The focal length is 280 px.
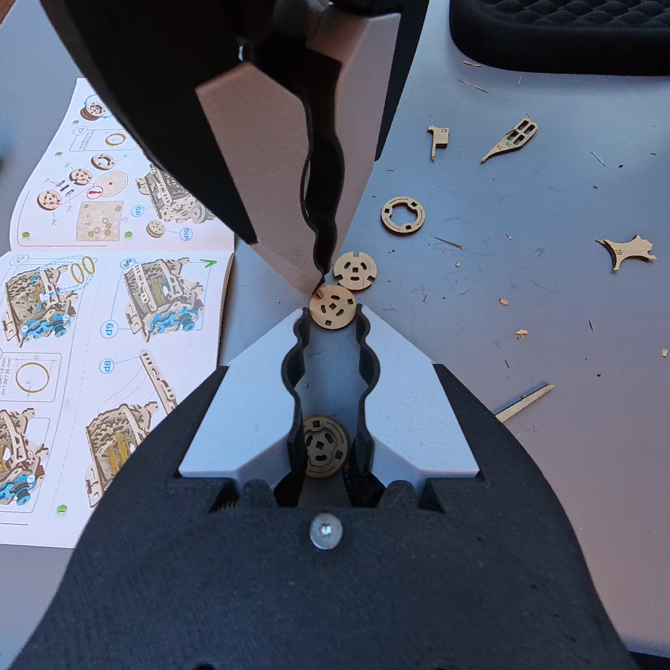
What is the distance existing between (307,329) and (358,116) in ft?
0.262

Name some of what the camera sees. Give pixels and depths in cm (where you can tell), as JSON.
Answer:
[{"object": "open instruction booklet", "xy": [109, 326], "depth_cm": 15.4}, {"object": "thin wooden stick", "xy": [522, 402], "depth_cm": 13.6}, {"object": "wooden ring", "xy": [402, 216]}, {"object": "notched disc", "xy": [355, 271], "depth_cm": 16.2}, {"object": "round wooden disc", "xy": [332, 307], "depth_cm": 15.6}, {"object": "black cushion", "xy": [561, 32], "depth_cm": 18.1}]

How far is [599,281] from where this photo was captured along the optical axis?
15.3cm

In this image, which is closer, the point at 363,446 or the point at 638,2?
the point at 363,446

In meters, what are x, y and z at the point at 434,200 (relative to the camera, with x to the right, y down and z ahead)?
(0.061, -0.082, 0.173)

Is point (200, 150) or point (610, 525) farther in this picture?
point (610, 525)

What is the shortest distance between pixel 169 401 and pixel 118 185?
145 millimetres

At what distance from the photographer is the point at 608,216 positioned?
164 millimetres

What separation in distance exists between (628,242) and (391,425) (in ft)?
0.619

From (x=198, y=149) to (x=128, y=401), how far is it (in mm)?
137

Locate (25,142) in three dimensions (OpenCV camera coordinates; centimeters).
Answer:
(-22.0, -13.7, 20.0)

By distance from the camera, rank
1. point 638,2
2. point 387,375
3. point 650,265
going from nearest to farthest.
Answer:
1. point 387,375
2. point 650,265
3. point 638,2

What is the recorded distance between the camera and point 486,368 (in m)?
0.144

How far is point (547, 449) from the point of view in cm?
13.2

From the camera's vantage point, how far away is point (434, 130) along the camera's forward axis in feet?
0.604

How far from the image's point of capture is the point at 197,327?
15.2cm

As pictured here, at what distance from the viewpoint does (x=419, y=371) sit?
0.092 m

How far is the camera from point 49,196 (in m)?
0.179
